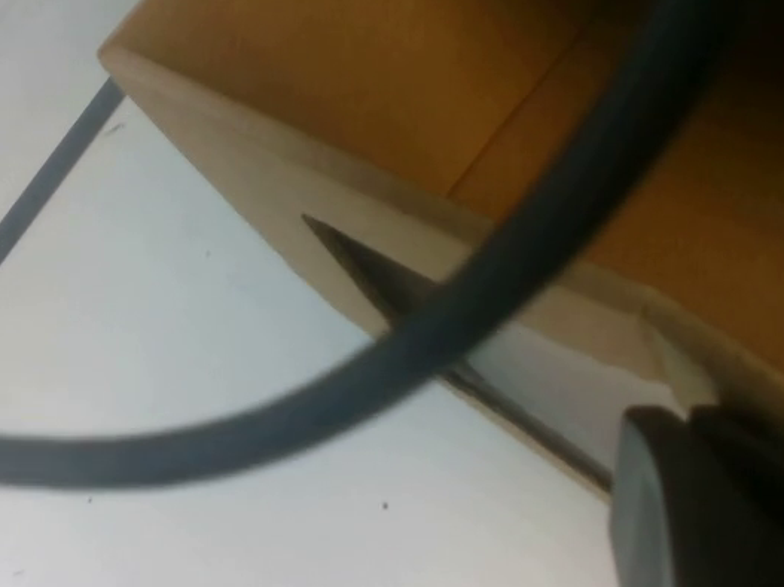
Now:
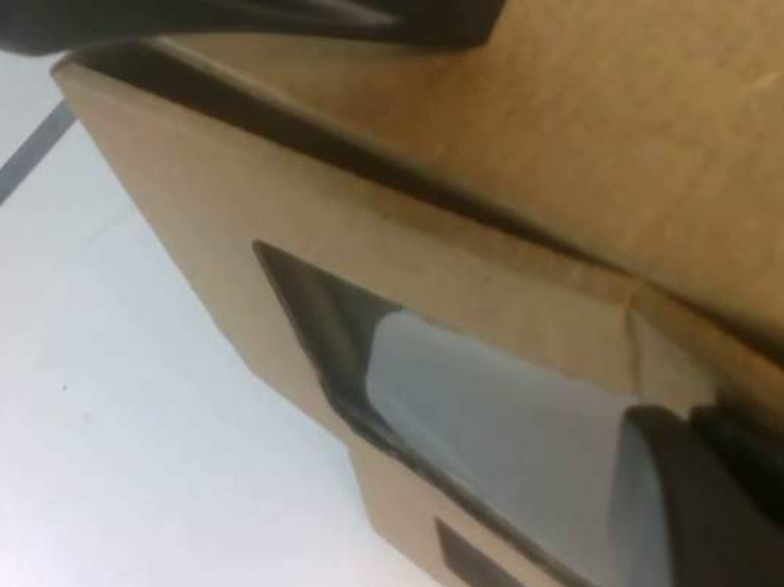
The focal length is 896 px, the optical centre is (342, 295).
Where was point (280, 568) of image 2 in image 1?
[434, 407]
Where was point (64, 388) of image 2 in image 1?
[214, 258]
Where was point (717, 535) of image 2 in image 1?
on the gripper
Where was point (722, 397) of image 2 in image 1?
on the gripper
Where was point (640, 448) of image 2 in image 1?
on the gripper
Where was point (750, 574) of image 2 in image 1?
on the gripper
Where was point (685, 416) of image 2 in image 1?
on the gripper
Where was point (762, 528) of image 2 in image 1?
on the gripper
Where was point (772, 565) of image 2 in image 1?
on the gripper
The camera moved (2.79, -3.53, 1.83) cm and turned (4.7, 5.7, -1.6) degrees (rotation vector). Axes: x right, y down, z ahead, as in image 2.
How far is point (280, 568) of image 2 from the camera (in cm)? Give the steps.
Same point in image 1: (434, 407)
Lens distortion: small
Without the rotation = (434, 407) rotated by (-4.7, -5.7, 1.6) degrees = (341, 483)
Disparity in y = 483 - 568 = -85 px
Pixels from centre = 483 - 295 = 188 px
Depth = (focal length * move down - pixels from centre * move ahead) / disparity = (896 * (-3.53) - 188 * 1.83) / (-85) = (-3162.88 - 344.04) / (-85) = -3506.92 / (-85) = 41.3 cm
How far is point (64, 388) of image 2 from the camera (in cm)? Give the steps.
Same point in image 1: (214, 258)
Lens distortion: small
Without the rotation = (214, 258) rotated by (-4.7, -5.7, 1.6) degrees = (121, 327)
Disparity in y = 327 - 388 = -61 px
Pixels from centre = 327 - 295 = 32 px
Depth = (focal length * move down - pixels from centre * move ahead) / disparity = (896 * (-3.53) - 32 * 1.83) / (-61) = (-3162.88 - 58.56) / (-61) = -3221.44 / (-61) = 52.8 cm
